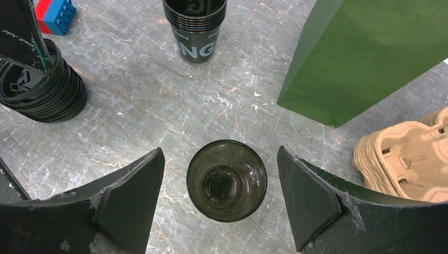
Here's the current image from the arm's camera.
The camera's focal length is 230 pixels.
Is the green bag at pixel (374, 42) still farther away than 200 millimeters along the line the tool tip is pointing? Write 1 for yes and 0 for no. 0
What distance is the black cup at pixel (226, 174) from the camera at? about 338 millimeters
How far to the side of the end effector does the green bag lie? right by 151 millimeters
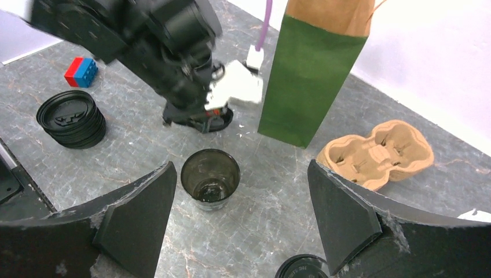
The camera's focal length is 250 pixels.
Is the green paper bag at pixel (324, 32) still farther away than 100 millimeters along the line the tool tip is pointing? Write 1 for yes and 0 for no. 1
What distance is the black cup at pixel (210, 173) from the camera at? about 448 millimeters
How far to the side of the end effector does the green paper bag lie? right by 102 millimeters
